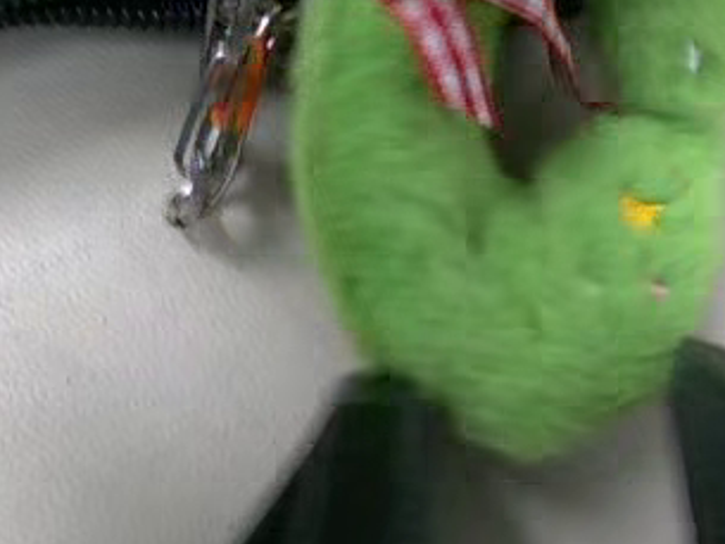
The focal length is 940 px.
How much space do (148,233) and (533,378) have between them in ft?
0.17

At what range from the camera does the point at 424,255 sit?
0.09m

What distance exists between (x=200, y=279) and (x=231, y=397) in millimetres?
15

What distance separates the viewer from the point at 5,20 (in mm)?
112

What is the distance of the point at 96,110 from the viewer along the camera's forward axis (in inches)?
4.56

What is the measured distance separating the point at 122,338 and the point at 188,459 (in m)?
0.02

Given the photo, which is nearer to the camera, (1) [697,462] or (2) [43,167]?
(1) [697,462]

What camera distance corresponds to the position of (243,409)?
0.358ft

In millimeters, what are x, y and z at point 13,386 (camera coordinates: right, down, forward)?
(-39, 13, 108)

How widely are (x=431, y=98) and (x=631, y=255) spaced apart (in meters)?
0.03

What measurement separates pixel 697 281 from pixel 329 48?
4.4 centimetres

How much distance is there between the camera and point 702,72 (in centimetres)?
9.5

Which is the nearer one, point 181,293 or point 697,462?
point 697,462

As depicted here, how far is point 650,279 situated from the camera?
9.2 centimetres

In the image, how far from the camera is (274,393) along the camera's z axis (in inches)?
4.33

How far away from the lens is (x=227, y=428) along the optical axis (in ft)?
0.36

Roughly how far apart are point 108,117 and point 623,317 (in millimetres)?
66

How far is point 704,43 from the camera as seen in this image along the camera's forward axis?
0.309ft

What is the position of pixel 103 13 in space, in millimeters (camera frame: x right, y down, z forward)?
(-30, -30, 113)

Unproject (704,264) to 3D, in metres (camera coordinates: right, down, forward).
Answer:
(0.036, -0.001, 0.095)
